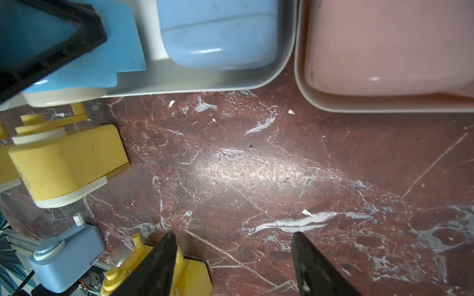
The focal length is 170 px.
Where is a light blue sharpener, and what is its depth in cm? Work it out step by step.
Location: (61, 259)
Edges: (53, 237), (84, 273)
Span in pixels = √((84 - 53)² + (273 - 237)²) = 48 px
Actual span ≈ 8.0 cm
Distance from the camera = focal length · actual span / span in pixels = 170 · 8.0 / 48 = 28.3 cm
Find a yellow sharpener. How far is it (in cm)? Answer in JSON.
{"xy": [65, 163], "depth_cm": 16.3}
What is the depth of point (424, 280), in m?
0.161
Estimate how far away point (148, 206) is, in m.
0.251
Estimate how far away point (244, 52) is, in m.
0.070
